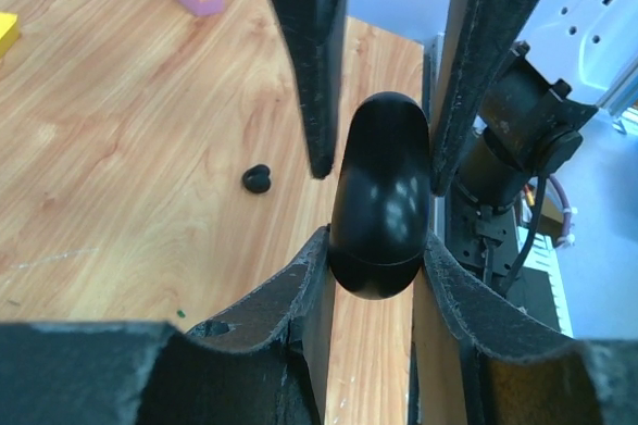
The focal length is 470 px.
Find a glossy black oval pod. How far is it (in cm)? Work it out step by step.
Location: (380, 215)
Opposite edges: (338, 187), (428, 204)
Size in the image = √((428 - 338)² + (204 - 187)²) = 92 px
Real size ≈ 2.3 cm
Depth = focal length × real size / size in the image = 470 × 2.3 / 92 = 11.8 cm
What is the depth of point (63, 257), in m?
0.29
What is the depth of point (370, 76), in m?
0.55
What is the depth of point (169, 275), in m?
0.30
